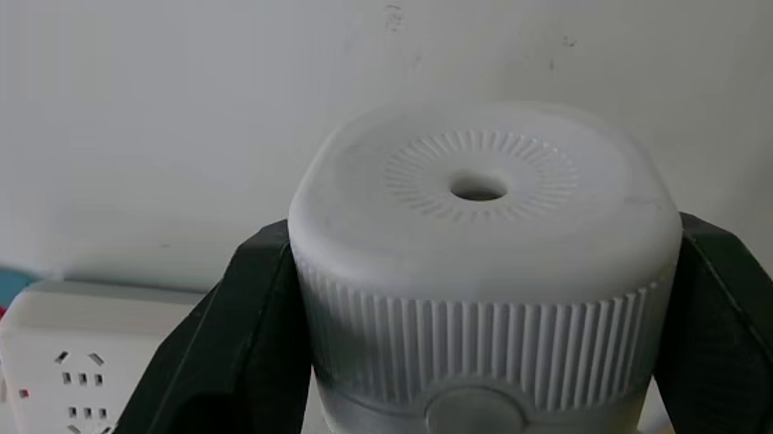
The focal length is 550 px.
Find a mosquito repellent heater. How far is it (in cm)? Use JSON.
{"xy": [487, 246], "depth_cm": 6.7}
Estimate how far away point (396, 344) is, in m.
0.067
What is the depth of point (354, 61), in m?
0.193
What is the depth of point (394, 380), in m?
0.070
